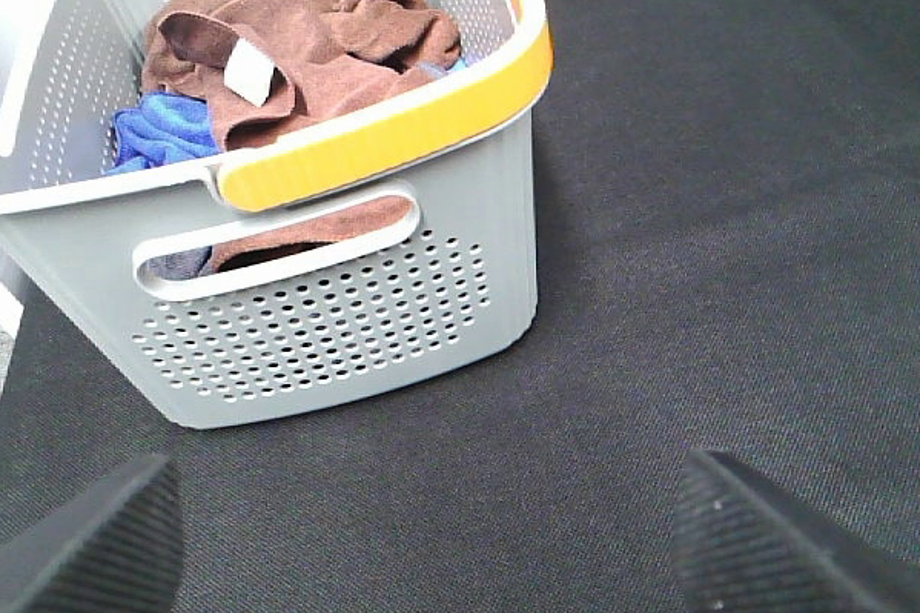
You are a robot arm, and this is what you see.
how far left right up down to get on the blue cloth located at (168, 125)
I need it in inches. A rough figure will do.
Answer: 6 to the left, 0 up
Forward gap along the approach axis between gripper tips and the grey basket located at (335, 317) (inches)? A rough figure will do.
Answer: 10
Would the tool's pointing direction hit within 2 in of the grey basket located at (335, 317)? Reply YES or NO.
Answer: NO
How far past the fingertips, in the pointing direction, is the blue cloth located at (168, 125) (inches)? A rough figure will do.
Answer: 16
